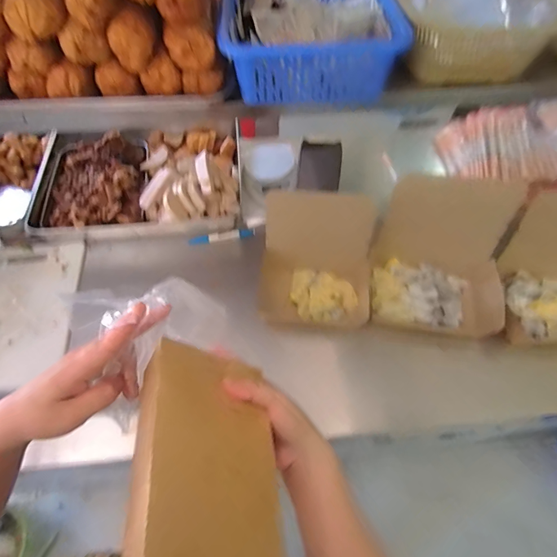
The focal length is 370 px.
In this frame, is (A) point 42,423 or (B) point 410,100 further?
(B) point 410,100

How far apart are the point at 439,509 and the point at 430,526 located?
0.256ft

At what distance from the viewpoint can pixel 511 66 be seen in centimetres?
51.0

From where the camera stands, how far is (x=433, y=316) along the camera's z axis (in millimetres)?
657

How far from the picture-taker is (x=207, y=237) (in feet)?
2.45

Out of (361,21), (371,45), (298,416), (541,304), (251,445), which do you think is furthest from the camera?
(541,304)

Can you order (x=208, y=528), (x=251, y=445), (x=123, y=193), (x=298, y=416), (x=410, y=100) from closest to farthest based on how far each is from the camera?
(x=208, y=528), (x=251, y=445), (x=298, y=416), (x=410, y=100), (x=123, y=193)

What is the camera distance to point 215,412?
1.114 feet

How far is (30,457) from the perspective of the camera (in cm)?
53.4

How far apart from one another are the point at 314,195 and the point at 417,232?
0.20 metres

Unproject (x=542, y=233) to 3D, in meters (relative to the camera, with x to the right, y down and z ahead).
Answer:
(0.531, -0.090, 0.743)

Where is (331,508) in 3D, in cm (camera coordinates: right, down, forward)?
(4.9, 21.2, 34.0)

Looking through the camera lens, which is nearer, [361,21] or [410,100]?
[361,21]

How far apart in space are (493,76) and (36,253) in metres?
0.84

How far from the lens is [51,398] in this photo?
29.6 centimetres

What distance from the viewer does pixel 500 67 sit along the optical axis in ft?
1.66

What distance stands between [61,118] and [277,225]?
34.3 centimetres

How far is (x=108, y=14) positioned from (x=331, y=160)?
56.1 cm

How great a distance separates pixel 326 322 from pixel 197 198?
13.27 inches

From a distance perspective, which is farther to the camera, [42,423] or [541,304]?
[541,304]

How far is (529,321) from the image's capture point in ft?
2.13

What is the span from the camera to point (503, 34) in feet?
1.50

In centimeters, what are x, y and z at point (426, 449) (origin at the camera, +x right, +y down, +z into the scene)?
(31.7, 36.6, 79.2)
